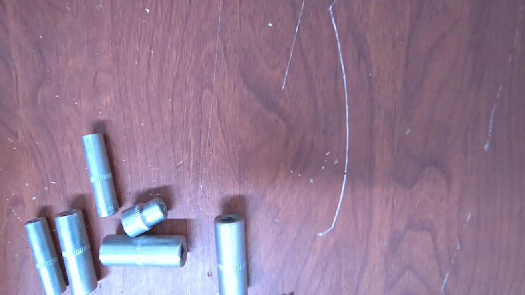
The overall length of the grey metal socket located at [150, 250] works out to 49 millimetres.
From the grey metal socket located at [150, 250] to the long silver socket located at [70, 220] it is 51 millimetres.
